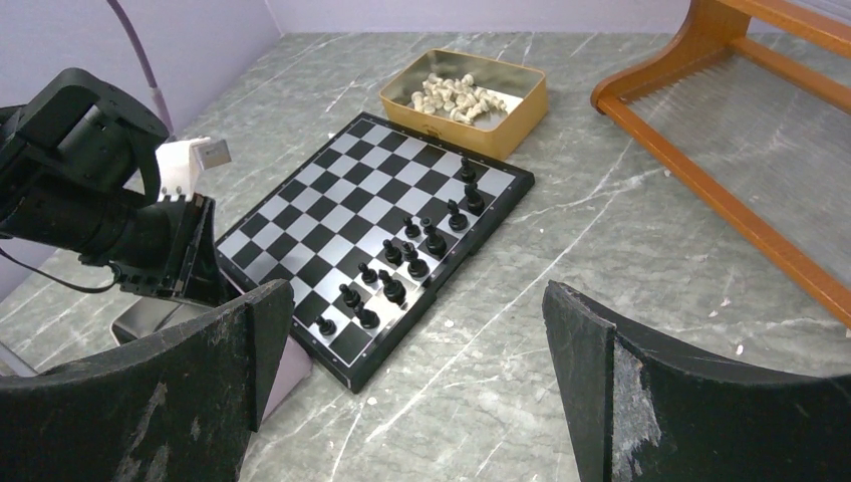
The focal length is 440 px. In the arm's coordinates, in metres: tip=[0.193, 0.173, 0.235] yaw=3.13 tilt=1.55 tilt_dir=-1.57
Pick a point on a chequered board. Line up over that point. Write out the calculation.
Chequered board: at (379, 176)
Where the gripper would land: (505, 453)
Offset right in the image ~ -0.119 m
Offset up in the image ~ 0.307 m
Image right, in the arm's axes = (cos(yaw), sin(yaw)) = (cos(3.13), sin(3.13)) = (-1.000, 0.012)
Image up, in the arm's axes = (-sin(yaw), cos(yaw)) = (-0.012, -1.000)
Move = offset right * image right + offset up * image up = -0.119 * (-1.000, 0.012) + 0.307 * (-0.012, -1.000) = (0.115, -0.308) m
Goal = tip + move = (0.193, 0.173) + (0.115, -0.308) = (0.308, -0.135) m
Length of the move = sqrt(0.115**2 + (-0.308)**2) = 0.329 m
Lined up before moving (within 0.02 m)? 0.329 >= 0.02, so no
